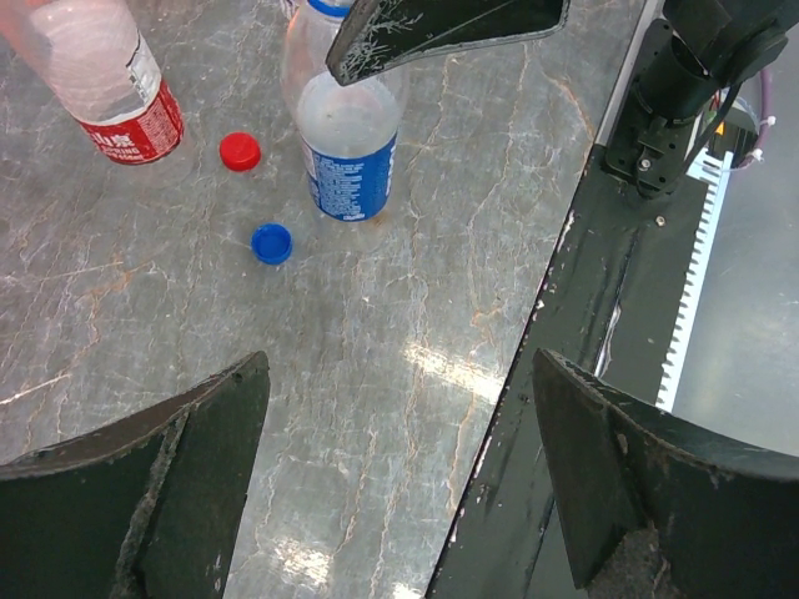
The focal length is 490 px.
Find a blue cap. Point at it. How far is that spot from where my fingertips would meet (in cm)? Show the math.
Where the fingertips would meet: at (400, 365), depth ≈ 14.9 cm
Blue cap: at (270, 242), depth ≈ 38.4 cm
Forward = object depth - fingertip depth = 38.4 - 14.9 = 23.5 cm
Right of the fingertips ≈ -10.5 cm
Down from the fingertips ≈ -6.5 cm
Total distance = √(forward² + right² + down²) = √(23.5² + (-10.5)² + (-6.5)²) = 26.5 cm
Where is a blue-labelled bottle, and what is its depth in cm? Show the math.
Pixel: (347, 125)
Opposite edges: (291, 111), (403, 111)
Apparent size = 403 - 291 = 112 px
Real size ≈ 5.8 cm
Distance = focal length · real size / apparent size = 490 · 5.8 / 112 = 25.4 cm
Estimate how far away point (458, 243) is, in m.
0.41
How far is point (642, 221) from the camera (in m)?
0.43
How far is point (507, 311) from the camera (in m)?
0.39
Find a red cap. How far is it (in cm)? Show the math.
Pixel: (240, 150)
Opposite edges: (220, 151), (260, 151)
Apparent size = 260 - 220 = 40 px
Real size ≈ 3.2 cm
Distance = focal length · real size / apparent size = 490 · 3.2 / 40 = 39.2 cm
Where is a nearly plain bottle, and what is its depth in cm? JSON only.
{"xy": [84, 46], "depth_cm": 25.4}
